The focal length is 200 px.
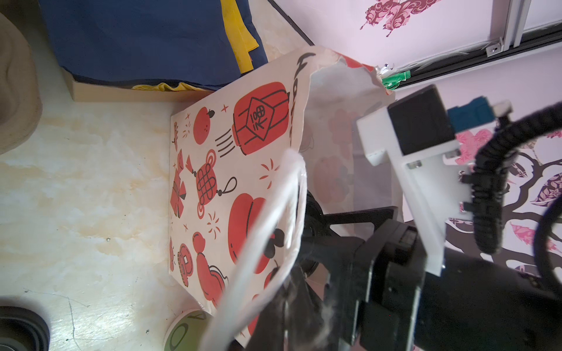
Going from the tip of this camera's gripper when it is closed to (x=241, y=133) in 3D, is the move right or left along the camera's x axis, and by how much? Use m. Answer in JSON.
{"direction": "left", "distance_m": 0.033}

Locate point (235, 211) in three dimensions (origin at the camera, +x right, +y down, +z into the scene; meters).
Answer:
(-0.039, 0.033, 0.156)

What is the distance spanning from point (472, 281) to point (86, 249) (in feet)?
1.10

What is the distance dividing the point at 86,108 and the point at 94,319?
0.22 meters

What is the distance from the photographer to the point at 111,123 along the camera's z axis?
9.30 inches

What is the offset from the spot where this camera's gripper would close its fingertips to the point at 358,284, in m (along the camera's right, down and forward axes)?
(0.036, 0.001, -0.002)

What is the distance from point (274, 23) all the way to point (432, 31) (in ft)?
1.53

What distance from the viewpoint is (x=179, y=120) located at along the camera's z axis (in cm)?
25.0

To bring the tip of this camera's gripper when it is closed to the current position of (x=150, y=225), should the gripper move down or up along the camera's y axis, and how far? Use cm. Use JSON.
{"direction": "down", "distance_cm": 2.2}

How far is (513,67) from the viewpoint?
0.55 meters

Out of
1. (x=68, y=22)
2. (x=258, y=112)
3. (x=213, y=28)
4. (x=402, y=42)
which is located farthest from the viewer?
(x=402, y=42)

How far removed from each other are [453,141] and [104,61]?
0.947 feet

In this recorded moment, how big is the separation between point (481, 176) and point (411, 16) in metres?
0.63

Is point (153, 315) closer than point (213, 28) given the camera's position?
Yes

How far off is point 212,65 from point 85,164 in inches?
7.33

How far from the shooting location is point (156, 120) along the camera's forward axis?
0.27 m

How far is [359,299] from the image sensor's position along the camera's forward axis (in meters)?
0.09

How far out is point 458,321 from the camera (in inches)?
3.64

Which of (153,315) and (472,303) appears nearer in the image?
(472,303)

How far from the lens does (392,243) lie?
0.11 meters

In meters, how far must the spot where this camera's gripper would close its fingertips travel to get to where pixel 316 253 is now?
0.03

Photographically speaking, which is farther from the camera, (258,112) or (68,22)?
(68,22)

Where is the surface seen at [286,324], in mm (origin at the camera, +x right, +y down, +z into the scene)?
(1, 52, 70)

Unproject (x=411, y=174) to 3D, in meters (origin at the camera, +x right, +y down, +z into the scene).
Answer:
(0.069, 0.004, 0.107)

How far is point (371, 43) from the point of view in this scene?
2.035 feet

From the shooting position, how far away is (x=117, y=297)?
23.3cm

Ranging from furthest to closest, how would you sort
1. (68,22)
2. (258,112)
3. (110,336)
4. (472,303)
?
1. (110,336)
2. (68,22)
3. (258,112)
4. (472,303)
